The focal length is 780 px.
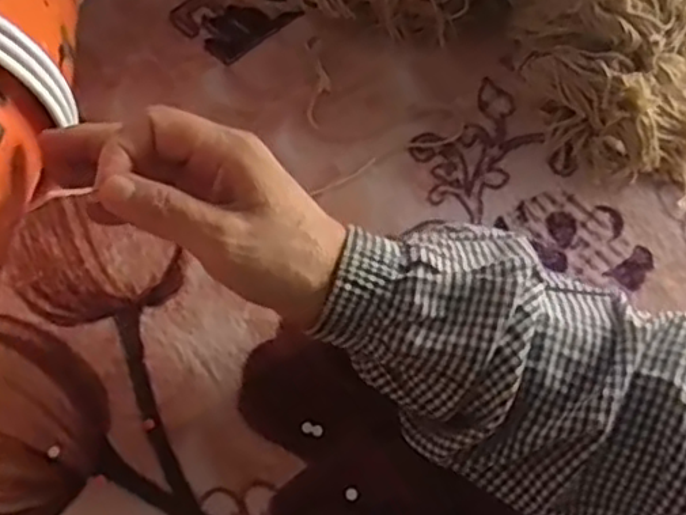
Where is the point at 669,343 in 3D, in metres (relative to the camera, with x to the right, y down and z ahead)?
(0.140, 0.036, 0.338)

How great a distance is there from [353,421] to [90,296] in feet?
0.495

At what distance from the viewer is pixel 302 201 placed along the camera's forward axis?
0.330 metres

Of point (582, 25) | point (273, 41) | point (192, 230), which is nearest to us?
point (192, 230)

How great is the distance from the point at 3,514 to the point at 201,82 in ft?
0.849

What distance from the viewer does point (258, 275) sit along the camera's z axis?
32.0cm

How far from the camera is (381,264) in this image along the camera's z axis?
0.333 metres

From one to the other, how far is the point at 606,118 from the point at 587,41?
4.7 centimetres

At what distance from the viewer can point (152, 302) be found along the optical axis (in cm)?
40.9

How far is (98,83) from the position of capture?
0.477 meters

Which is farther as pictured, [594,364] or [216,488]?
[216,488]

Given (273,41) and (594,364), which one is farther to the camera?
(273,41)

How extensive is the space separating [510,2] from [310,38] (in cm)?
12.6

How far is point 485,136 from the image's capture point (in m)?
0.456

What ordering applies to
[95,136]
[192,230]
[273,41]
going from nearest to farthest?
[192,230] → [95,136] → [273,41]

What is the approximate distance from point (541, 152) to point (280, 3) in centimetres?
19.5

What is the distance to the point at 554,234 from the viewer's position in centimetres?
42.9

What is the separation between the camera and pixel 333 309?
1.084 ft

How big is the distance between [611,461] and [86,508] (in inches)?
9.22

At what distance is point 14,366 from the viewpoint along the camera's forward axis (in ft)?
1.291

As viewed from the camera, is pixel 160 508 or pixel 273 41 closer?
pixel 160 508

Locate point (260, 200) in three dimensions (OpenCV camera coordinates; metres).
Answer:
(-0.034, -0.024, 0.320)

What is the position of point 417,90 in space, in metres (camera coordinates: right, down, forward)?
(0.046, -0.103, 0.472)
